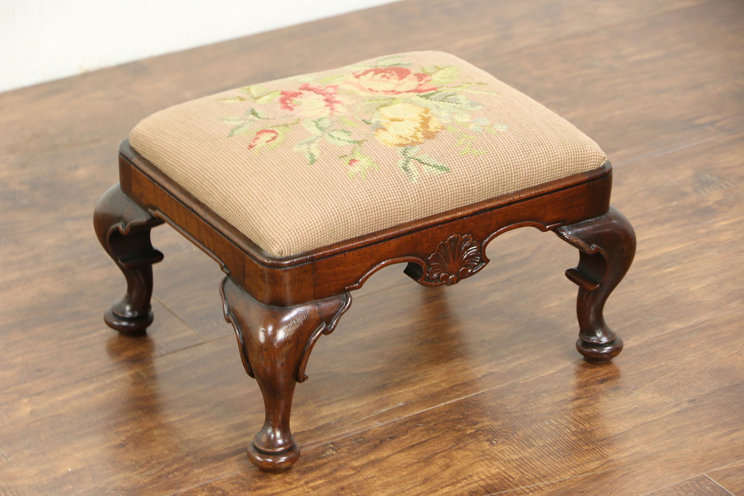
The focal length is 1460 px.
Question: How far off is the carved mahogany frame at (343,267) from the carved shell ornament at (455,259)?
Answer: About 12.7 cm.

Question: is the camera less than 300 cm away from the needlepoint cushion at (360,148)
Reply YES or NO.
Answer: YES.

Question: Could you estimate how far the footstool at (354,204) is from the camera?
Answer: About 138.2 cm.

